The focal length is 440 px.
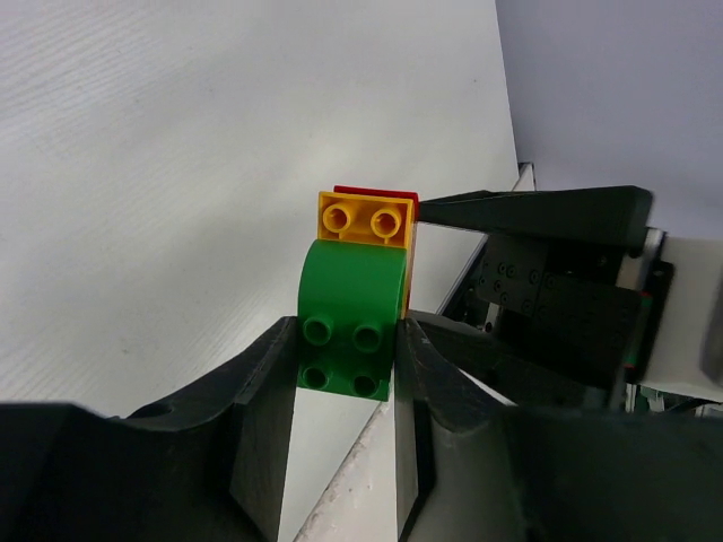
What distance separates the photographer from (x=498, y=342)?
208mm

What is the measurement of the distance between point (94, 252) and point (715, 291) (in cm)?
28.1

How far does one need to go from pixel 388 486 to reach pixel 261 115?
43.8cm

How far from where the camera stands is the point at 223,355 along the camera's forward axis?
311 mm

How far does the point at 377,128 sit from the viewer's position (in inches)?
16.19

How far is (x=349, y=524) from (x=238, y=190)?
37.7 centimetres

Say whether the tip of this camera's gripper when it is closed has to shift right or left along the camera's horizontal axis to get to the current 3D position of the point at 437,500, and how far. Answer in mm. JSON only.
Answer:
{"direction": "right", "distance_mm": 17}

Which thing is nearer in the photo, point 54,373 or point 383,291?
point 383,291

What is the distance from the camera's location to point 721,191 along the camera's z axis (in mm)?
621

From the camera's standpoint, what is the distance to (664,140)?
616mm

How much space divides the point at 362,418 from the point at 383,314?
0.356 m

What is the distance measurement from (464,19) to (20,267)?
1.673 ft

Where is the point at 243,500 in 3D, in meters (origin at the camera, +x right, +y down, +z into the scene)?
(-0.020, 0.040, 0.078)

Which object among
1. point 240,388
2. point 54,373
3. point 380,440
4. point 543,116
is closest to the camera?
point 240,388

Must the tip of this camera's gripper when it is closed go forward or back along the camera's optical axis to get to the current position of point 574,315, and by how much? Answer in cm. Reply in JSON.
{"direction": "forward", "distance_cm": 4.0}

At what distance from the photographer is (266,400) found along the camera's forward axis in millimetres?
96

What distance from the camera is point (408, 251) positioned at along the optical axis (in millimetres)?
149

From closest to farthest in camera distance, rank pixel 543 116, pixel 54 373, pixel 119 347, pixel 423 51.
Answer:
pixel 54 373, pixel 119 347, pixel 423 51, pixel 543 116

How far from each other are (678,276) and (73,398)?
29.1 centimetres

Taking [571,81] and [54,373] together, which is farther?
[571,81]

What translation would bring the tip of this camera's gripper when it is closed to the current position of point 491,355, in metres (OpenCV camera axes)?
(0.064, 0.017, 0.042)

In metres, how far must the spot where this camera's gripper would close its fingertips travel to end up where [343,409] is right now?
0.310

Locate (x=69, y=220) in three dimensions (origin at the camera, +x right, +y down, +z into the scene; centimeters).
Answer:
(-14.7, -2.9, 22.3)

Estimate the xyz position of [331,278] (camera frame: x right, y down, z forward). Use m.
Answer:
(-0.008, 0.000, 0.138)

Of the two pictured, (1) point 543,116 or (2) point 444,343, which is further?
(1) point 543,116

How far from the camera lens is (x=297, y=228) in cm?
35.0

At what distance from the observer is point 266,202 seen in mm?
322
